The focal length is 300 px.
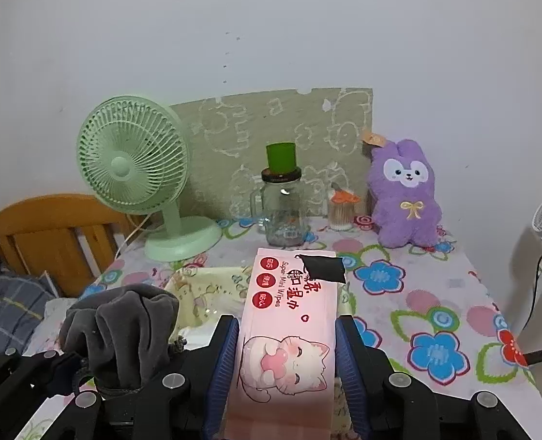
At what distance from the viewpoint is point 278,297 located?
124 mm

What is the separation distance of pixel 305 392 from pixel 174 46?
2.212 ft

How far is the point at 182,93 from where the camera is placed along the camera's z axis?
596 mm

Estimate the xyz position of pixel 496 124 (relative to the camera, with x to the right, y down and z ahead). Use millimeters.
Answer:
(501, -233, 508)

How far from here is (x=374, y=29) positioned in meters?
0.48

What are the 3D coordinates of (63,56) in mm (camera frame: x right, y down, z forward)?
(-556, -453, 564)

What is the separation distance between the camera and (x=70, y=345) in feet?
0.33

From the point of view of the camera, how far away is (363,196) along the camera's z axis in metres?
0.64

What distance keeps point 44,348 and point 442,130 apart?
0.85 m

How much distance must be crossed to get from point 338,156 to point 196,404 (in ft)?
1.96

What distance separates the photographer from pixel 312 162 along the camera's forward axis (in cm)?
62.7

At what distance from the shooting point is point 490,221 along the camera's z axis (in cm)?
60.1

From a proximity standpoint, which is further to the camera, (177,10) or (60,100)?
(60,100)

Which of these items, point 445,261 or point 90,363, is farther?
point 445,261

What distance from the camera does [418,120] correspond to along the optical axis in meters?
0.55

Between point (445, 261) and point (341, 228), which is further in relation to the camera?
point (341, 228)

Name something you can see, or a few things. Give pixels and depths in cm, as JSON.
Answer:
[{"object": "basket", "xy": [201, 290], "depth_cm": 34.0}, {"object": "pink wipes pack", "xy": [289, 342], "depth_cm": 10.8}, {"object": "pouch", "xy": [118, 334], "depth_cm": 9.9}]

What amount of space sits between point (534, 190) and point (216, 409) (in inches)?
33.34
